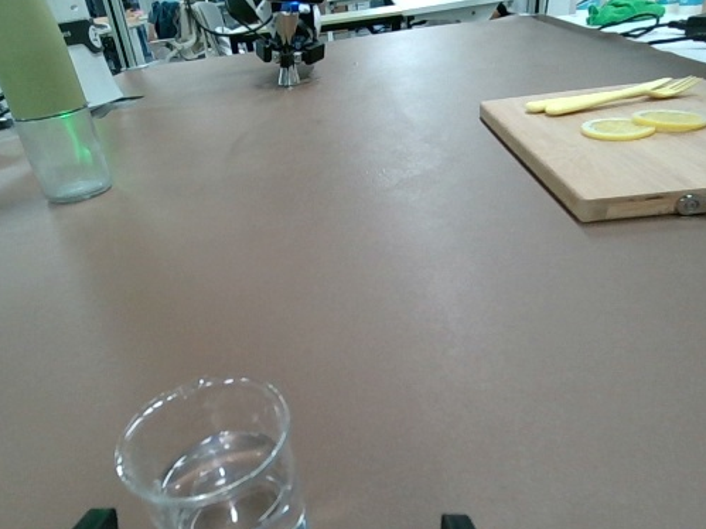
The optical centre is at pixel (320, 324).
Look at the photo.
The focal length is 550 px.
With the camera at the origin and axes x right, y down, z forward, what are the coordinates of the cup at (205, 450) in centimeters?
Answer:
(-3.8, 4.2, 18.2)
